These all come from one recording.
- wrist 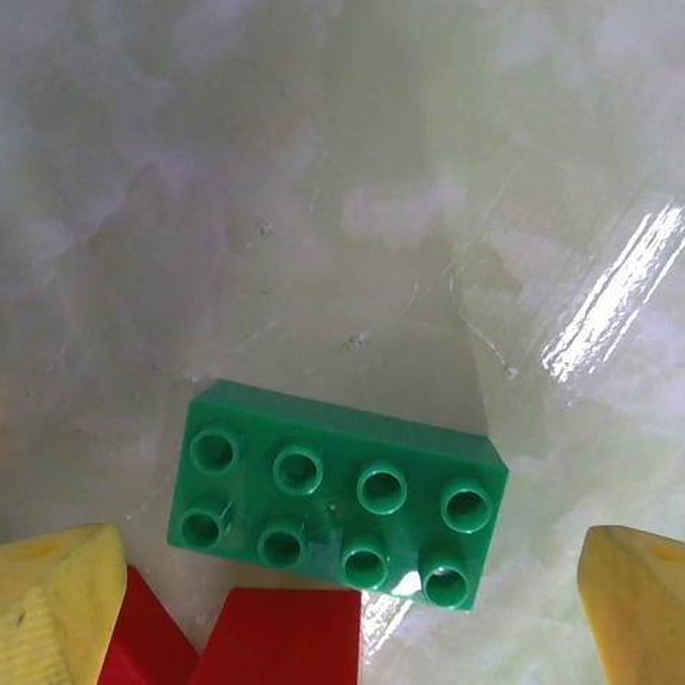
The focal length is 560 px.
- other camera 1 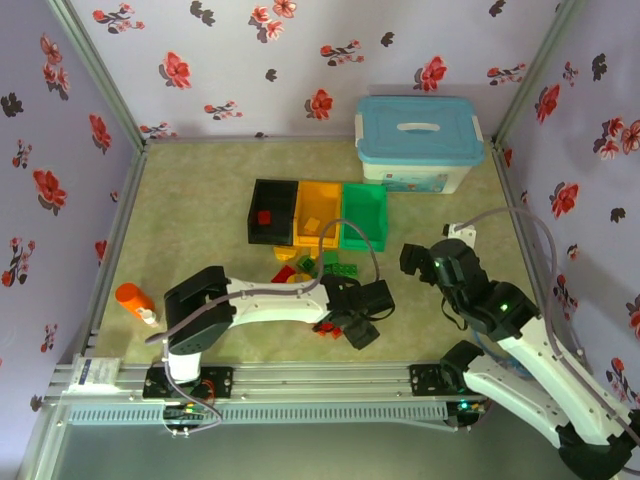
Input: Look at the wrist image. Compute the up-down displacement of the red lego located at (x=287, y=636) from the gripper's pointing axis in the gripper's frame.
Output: 4 centimetres down
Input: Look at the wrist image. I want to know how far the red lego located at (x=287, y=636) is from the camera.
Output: Around 12 centimetres
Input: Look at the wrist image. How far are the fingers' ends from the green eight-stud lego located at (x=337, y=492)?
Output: Around 2 centimetres
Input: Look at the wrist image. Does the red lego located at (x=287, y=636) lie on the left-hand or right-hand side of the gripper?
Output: Left
